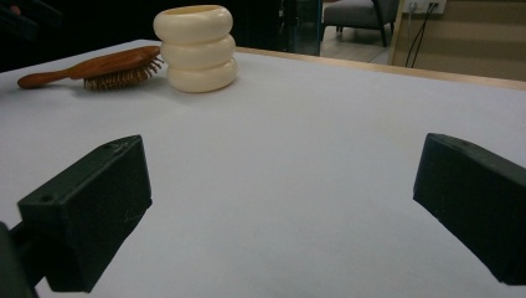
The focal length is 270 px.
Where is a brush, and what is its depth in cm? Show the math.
Location: (115, 71)
Edges: (87, 59), (94, 90)
Apparent span = sqrt((94 - 87)**2 + (90 - 59)**2) = 32 px
Physical span ~ 4.4 cm
Depth = focal length * physical span / apparent span = 270 * 4.4 / 32 = 37.1 cm
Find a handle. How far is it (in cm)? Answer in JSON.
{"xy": [34, 81], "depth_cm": 41.9}
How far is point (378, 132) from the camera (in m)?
0.262
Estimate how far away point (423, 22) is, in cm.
127.8
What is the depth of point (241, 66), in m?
0.468
